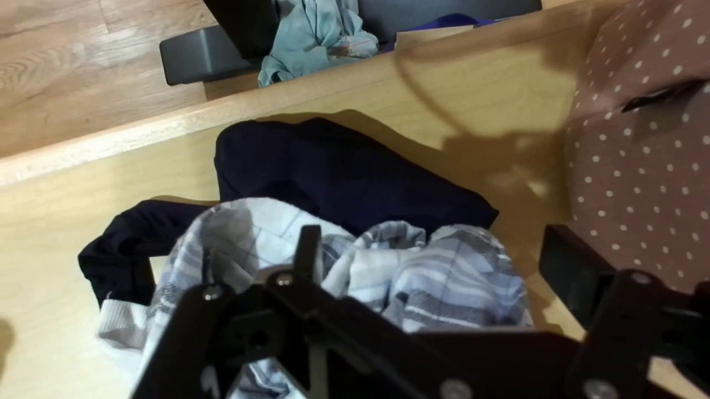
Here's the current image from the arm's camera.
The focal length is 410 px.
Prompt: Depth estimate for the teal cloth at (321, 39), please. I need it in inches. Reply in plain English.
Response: The teal cloth at (321, 39) appears at a camera distance of 23.4 in.

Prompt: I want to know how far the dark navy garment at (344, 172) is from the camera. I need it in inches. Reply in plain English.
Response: In camera coordinates, the dark navy garment at (344, 172) has a depth of 10.3 in.

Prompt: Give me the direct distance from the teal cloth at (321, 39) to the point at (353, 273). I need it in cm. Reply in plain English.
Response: The point at (353, 273) lies at a distance from the teal cloth at (321, 39) of about 48.1 cm.

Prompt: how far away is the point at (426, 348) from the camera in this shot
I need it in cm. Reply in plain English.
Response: The camera is separated from the point at (426, 348) by 7.9 cm.

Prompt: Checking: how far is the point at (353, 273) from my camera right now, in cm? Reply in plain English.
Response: The distance between the lens and the point at (353, 273) is 20.1 cm.

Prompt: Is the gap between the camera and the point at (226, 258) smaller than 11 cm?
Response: no

